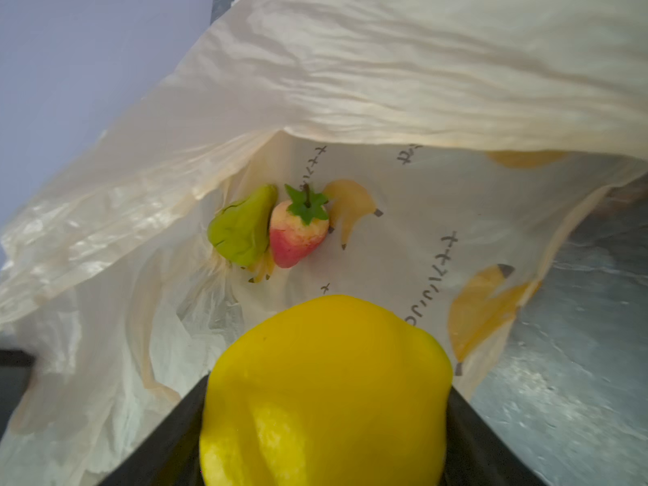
Q: Please estimate how far the point at [343, 241] lies from the point at [331, 369]. Give it in cm.
A: 18.0 centimeters
Q: Looking at this photo, what's the depth of the point at [343, 241] in cm?
A: 24.8 centimeters
Q: How much greater is the camera distance to the point at [91, 21] than to the point at [262, 267] in cm?
A: 5.0 centimeters
Q: Tell me the distance from the camera to the point at [335, 469]. Give it in cm.
A: 6.1 centimeters
Q: I'd like the distance from the camera to the point at [331, 369]. Give it in cm.
A: 7.1 centimeters
